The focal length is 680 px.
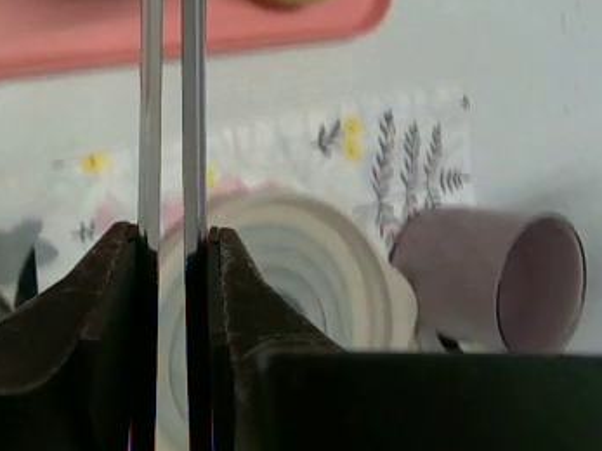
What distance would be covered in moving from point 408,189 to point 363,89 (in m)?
0.08

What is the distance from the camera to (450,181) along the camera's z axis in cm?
49.6

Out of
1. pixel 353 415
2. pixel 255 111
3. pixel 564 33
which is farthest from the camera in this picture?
pixel 564 33

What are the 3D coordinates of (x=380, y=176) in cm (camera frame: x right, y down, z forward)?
(5.0, -3.3, 45.2)

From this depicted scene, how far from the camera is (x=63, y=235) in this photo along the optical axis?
320 millimetres

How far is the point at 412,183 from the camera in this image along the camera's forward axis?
0.47 m

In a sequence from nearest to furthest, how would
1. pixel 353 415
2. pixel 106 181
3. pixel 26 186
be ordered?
pixel 353 415, pixel 26 186, pixel 106 181

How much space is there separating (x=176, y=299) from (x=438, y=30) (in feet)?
0.86

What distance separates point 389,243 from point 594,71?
0.27 meters

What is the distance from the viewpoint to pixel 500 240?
412mm

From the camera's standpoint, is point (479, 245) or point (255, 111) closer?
point (255, 111)

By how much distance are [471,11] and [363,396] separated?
497mm

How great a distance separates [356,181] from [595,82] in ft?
0.92

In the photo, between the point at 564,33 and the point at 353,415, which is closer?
the point at 353,415

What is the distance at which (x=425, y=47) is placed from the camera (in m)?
0.47

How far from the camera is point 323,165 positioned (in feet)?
1.38

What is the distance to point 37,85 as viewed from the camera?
0.994 ft

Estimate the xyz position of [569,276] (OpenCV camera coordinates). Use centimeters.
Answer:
(16.7, 3.1, 45.9)

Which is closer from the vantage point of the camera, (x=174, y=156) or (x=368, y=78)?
(x=174, y=156)

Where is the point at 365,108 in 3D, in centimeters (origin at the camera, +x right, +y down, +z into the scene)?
(4.0, -7.4, 43.6)

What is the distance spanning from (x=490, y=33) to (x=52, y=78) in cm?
33.0

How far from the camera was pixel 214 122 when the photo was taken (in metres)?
0.37

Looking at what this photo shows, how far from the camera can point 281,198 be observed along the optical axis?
0.38 metres
